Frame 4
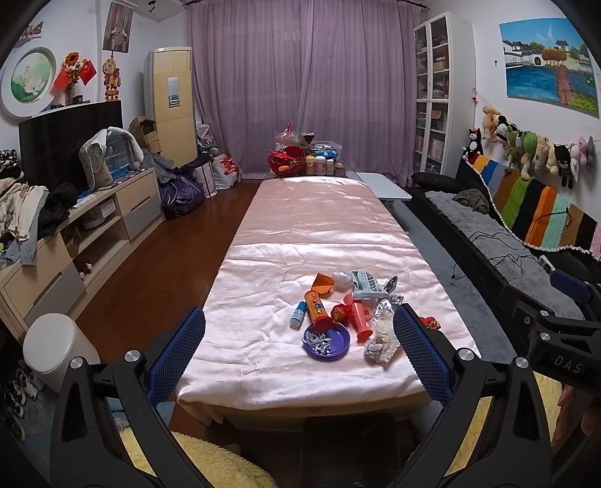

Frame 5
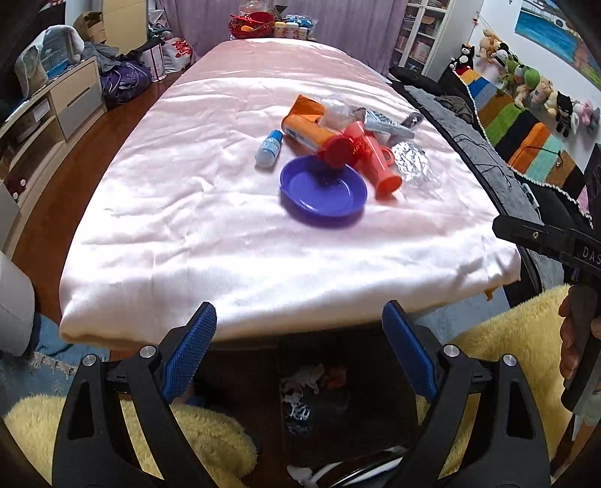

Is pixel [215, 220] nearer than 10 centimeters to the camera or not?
No.
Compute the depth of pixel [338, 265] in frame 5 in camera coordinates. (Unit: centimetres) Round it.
16 centimeters.
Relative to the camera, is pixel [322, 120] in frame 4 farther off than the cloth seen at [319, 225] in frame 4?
Yes.
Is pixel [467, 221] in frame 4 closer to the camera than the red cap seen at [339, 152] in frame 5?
No.
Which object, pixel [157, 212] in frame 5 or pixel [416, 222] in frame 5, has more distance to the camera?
Pixel [416, 222] in frame 5.
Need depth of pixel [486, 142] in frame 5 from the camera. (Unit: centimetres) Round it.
99 centimeters.
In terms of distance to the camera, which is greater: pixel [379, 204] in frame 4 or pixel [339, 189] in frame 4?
Pixel [339, 189] in frame 4.
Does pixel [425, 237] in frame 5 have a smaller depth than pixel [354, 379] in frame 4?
Yes.
